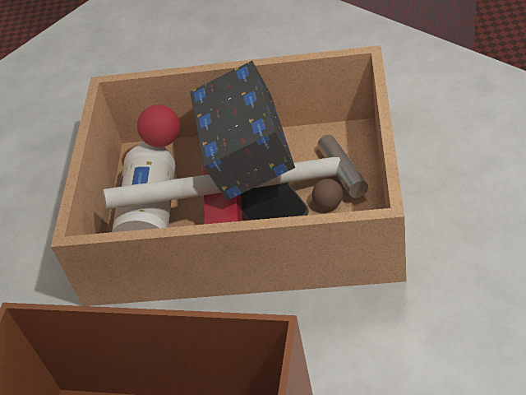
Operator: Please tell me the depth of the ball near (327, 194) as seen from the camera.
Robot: 1029 millimetres.
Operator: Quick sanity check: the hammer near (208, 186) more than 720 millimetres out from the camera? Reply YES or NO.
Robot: YES.
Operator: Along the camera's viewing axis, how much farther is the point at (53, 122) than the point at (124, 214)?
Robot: 251 millimetres.
